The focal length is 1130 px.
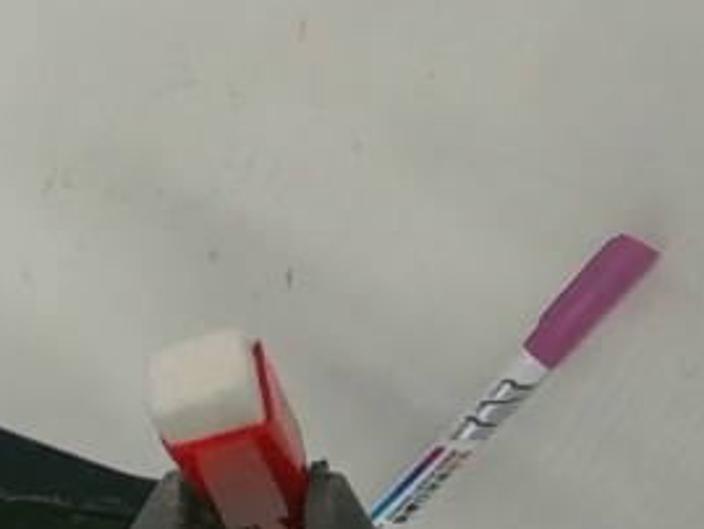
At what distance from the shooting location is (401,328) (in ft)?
1.132

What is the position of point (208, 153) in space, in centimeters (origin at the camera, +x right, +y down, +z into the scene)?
(-5.2, -3.9, 40.7)

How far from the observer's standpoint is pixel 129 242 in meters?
0.415

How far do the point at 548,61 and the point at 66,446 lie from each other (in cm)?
21.5

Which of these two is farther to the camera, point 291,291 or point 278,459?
point 291,291

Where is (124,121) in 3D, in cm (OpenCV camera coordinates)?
(-8.8, -5.4, 43.5)

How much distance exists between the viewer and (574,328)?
0.309 metres

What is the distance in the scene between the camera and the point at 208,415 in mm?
120

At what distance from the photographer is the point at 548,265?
1.071ft

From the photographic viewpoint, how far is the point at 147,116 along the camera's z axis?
428 millimetres

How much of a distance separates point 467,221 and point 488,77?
0.150 feet

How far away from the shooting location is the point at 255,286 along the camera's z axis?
37.9 cm

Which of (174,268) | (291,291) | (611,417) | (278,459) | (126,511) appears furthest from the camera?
(174,268)

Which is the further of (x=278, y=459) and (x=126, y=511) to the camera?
(x=126, y=511)

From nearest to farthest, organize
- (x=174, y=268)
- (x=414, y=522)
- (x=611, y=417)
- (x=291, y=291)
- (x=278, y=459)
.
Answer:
(x=278, y=459)
(x=611, y=417)
(x=414, y=522)
(x=291, y=291)
(x=174, y=268)

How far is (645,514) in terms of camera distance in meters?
0.292

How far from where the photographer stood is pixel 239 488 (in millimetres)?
131

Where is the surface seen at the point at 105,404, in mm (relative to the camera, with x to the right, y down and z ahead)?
(-90, 51, 401)

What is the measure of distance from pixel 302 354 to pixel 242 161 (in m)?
0.077

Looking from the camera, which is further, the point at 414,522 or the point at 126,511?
the point at 414,522

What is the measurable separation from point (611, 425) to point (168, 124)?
0.669 ft

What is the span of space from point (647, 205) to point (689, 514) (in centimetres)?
8.4

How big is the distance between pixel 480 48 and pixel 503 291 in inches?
3.12
